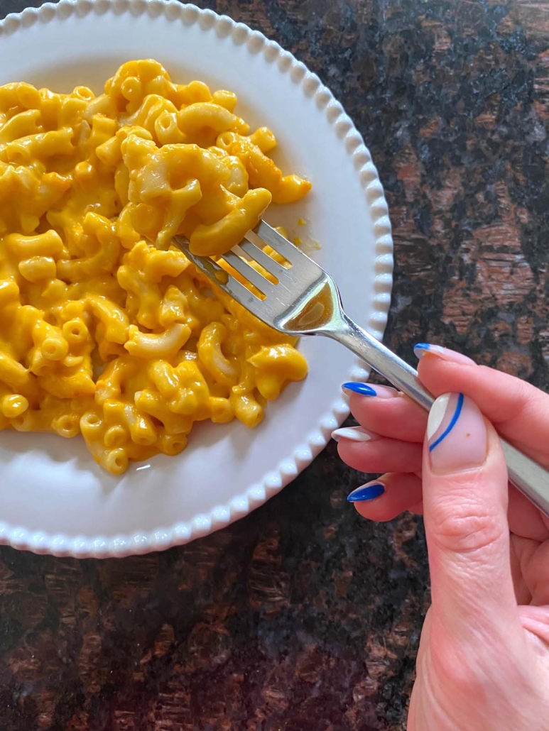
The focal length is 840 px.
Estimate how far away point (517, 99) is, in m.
0.326
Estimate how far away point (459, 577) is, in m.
0.197
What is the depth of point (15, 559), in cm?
29.6
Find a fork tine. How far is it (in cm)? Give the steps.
Location: (222, 279)
Edge pixels: (173, 238), (264, 314)
Size in pixels = sqrt((264 - 173)**2 + (314 - 238)**2) = 119 px
Actual size ~ 3.6 cm
Depth = focal length * actual size / size in pixels = 840 * 3.6 / 119 = 25.4 cm
